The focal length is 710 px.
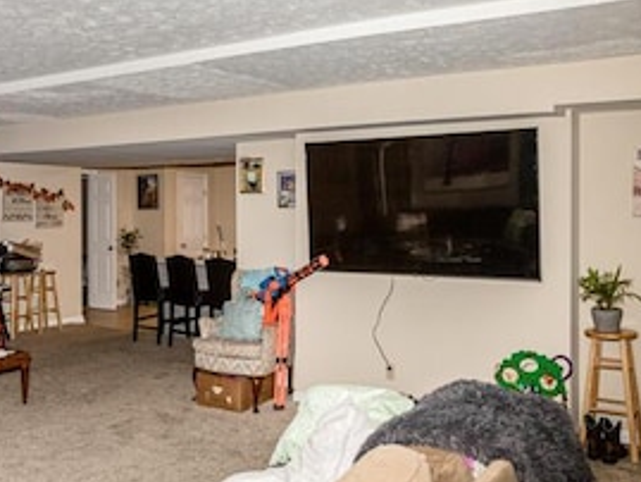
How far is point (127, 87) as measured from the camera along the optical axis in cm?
480

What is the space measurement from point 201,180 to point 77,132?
4009mm

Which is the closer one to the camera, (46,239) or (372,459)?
(372,459)

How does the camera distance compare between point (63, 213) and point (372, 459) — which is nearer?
point (372, 459)

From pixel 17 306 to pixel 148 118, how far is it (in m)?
3.33

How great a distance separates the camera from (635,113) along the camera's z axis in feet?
14.5

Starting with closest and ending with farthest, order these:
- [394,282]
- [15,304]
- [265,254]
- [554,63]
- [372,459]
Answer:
[372,459]
[554,63]
[394,282]
[265,254]
[15,304]

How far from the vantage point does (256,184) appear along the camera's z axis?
6.12 m

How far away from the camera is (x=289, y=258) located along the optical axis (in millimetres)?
6066

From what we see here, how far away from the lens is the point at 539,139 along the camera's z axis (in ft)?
14.7

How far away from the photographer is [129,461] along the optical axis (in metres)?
3.94

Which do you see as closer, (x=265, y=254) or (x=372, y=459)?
(x=372, y=459)

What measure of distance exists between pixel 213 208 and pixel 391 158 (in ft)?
19.3

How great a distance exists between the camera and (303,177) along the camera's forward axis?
534cm

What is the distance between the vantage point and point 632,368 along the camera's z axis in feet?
13.9

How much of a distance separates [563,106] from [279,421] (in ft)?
8.79

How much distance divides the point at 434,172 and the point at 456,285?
2.54 ft

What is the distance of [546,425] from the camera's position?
221cm

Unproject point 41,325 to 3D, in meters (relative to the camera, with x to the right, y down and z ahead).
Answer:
(-3.28, 1.00, 8.19)

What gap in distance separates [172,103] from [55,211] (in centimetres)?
356

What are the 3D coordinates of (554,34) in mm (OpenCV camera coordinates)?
(1123, -992, 3541)

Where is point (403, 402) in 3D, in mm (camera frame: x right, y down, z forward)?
(335, 656, 2891)

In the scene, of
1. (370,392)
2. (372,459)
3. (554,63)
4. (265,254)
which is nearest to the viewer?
(372,459)
